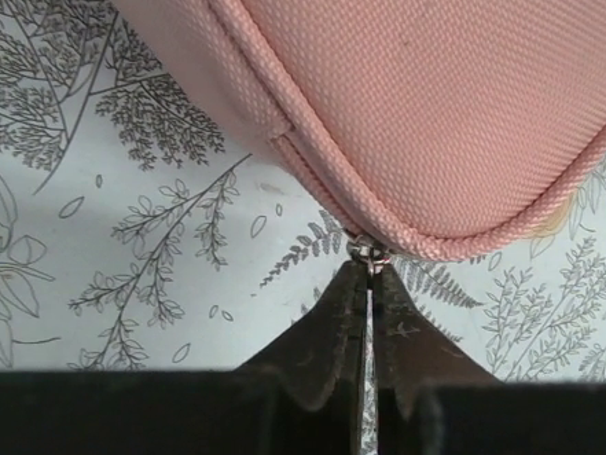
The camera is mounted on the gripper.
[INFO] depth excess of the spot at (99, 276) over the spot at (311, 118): 93 mm.
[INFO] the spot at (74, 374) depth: 37 mm.
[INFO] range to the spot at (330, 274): 227 mm.
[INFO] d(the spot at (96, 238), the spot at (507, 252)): 167 mm.
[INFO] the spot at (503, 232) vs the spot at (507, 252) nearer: The spot at (503, 232).
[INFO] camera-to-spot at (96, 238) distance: 195 mm.
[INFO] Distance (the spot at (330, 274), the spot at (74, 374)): 192 mm.
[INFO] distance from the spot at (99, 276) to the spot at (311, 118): 119 mm.
